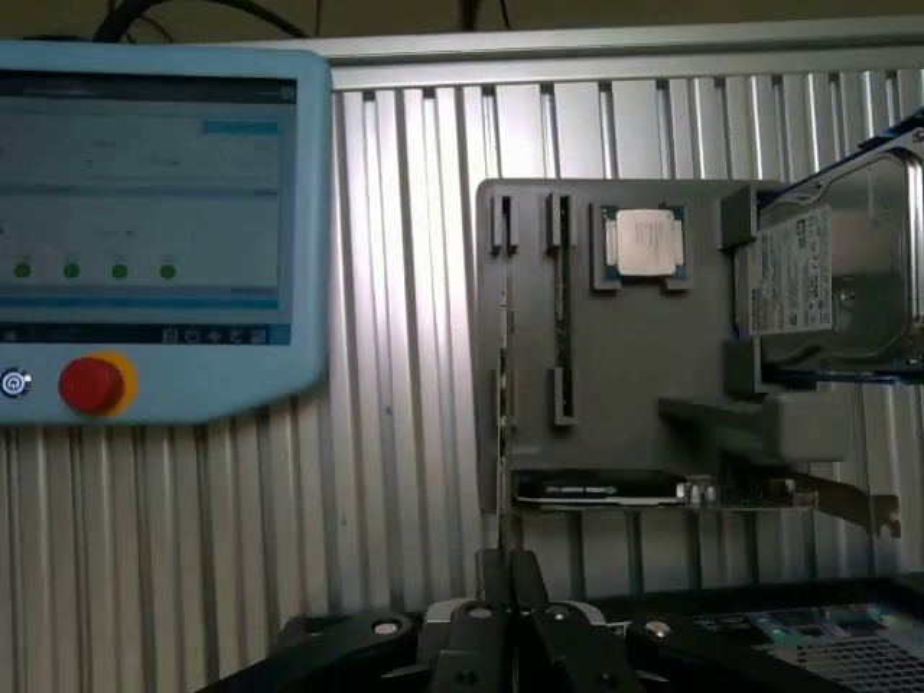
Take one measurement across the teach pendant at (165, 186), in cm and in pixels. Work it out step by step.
Actual span: about 22.8 cm
Endpoints: (165, 46), (165, 423)
Apparent span = 423 - 46 = 377 px
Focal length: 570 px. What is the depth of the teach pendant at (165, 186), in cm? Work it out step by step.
Depth = focal length * actual span / apparent span = 570 * 22.8 / 377 = 34.5 cm
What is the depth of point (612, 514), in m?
0.378
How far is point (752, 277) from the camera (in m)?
0.347
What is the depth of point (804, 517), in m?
0.381
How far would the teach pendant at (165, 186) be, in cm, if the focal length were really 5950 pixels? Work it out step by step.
Depth = focal length * actual span / apparent span = 5950 * 22.8 / 377 = 359.8 cm
